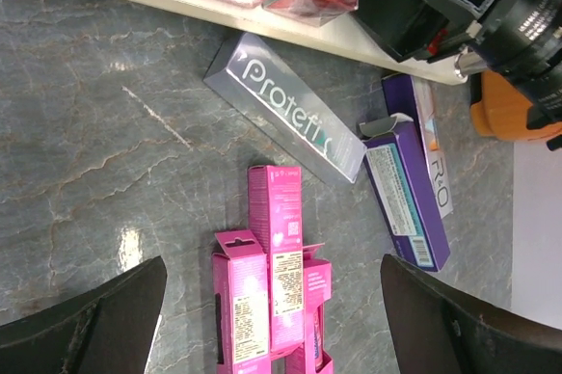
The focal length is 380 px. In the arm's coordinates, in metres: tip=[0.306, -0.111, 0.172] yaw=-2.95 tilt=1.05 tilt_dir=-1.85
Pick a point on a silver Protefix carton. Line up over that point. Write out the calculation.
Silver Protefix carton: pixel (246, 74)
Going straight down, the gripper lands at: (135, 244)
Gap right in the picture ≈ 0.070 m
Gap up in the picture ≈ 0.129 m
Picture right, in the arm's axes = (cos(yaw), sin(yaw)) = (cos(-2.95), sin(-2.95)) = (-0.982, -0.190)
Picture up, in the arm's axes = (-sin(yaw), cos(yaw)) = (0.190, -0.982)
Move = gap right × picture right + gap up × picture up = 0.070 × (-0.982, -0.190) + 0.129 × (0.190, -0.982) = (-0.044, -0.140) m
Goal = tip + move = (0.306, -0.111) + (-0.044, -0.140) = (0.262, -0.251) m
Distance to move = √((-0.044)² + (-0.140)²) = 0.147 m
Lined up already (within 0.02 m)? 0.147 ≥ 0.02, so no
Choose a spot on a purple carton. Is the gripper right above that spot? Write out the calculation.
Purple carton: pixel (396, 166)
Going straight down, the gripper lands at: (135, 244)
Gap right in the picture ≈ 0.275 m
Gap up in the picture ≈ 0.077 m
Picture right, in the arm's axes = (cos(yaw), sin(yaw)) = (cos(-2.95), sin(-2.95)) = (-0.982, -0.190)
Picture up, in the arm's axes = (-sin(yaw), cos(yaw)) = (0.190, -0.982)
Move = gap right × picture right + gap up × picture up = 0.275 × (-0.982, -0.190) + 0.077 × (0.190, -0.982) = (-0.255, -0.128) m
Goal = tip + move = (0.306, -0.111) + (-0.255, -0.128) = (0.051, -0.239) m
Distance to move = √((-0.255)² + (-0.128)²) = 0.285 m
Lined up (within 0.02 m)? 0.285 ≥ 0.02, so no
